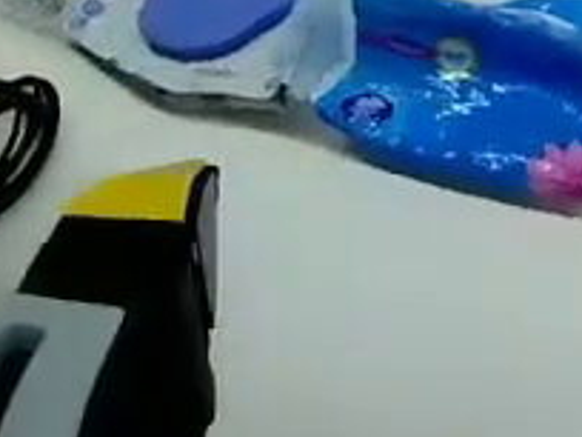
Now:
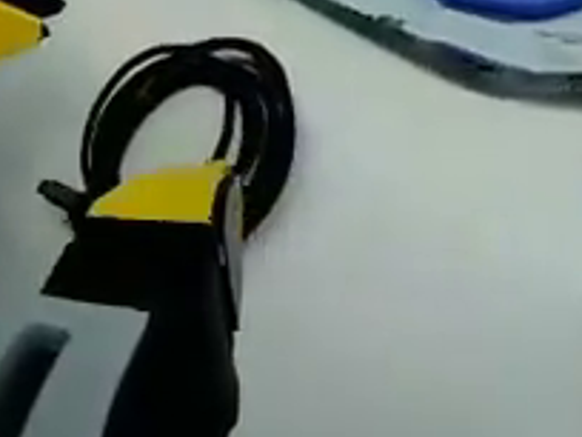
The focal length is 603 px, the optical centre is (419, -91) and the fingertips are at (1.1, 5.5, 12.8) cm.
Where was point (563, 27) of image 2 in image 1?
[214, 64]
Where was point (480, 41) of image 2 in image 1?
[159, 74]
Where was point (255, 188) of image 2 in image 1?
[12, 185]
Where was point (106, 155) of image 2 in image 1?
out of view
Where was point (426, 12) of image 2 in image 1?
[139, 56]
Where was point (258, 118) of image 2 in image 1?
[34, 133]
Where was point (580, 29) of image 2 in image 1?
[220, 66]
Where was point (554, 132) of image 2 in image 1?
[196, 139]
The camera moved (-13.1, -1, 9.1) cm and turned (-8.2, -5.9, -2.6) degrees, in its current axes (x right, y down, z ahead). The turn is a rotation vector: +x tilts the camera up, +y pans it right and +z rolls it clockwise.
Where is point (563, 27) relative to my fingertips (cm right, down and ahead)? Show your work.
Match in image 1: (214, 64)
Lens distortion: too large to triangulate
Estimated depth ≈ 21.7 cm
Right of the camera ≈ 5.4 cm
Down from the camera ≈ 4.4 cm
From the fingertips = (right, down, depth) - fingertips = (5.4, 4.4, 21.7) - (1.1, 5.5, 12.8) = (4.3, -1.1, 8.9) cm
If I closed now, would that point be between the fingertips? no
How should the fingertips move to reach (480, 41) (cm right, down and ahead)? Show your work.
Match in image 1: (159, 74)
Lens distortion: too large to triangulate
Estimated depth ≈ 21.6 cm
Right of the camera = (x - centre x) * depth / focal length = (480 - 419) * 21.6 / 603 = 2.2 cm
Down from the camera = (y - centre y) * depth / focal length = (41 - (-91)) * 21.6 / 603 = 4.7 cm
From the fingertips = (right, down, depth) - fingertips = (2.2, 4.7, 21.6) - (1.1, 5.5, 12.8) = (1.1, -0.8, 8.8) cm
If I closed now, would that point be between the fingertips? no
